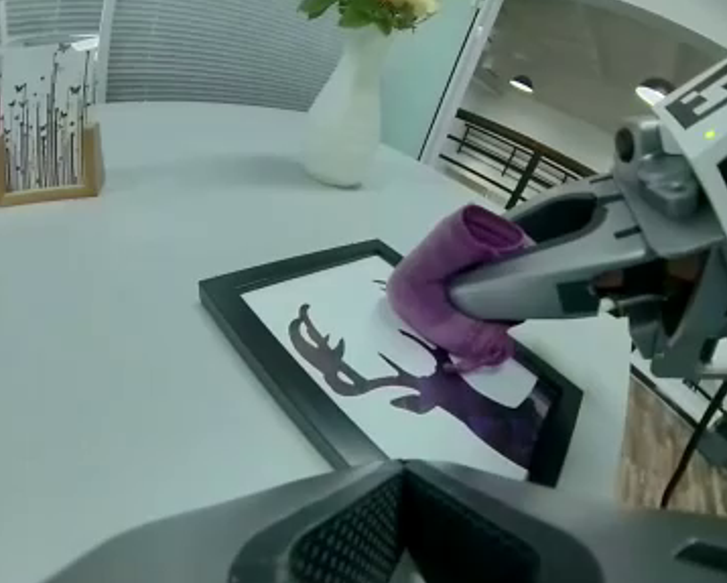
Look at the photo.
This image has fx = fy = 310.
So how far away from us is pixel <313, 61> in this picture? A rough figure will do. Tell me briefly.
About 127 cm.

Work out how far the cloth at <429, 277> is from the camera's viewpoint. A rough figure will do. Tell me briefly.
16 cm, roughly.

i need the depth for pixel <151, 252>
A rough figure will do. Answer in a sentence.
It's roughly 19 cm from the lens.

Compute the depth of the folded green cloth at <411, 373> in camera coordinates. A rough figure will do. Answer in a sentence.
The camera can't see the folded green cloth from here.

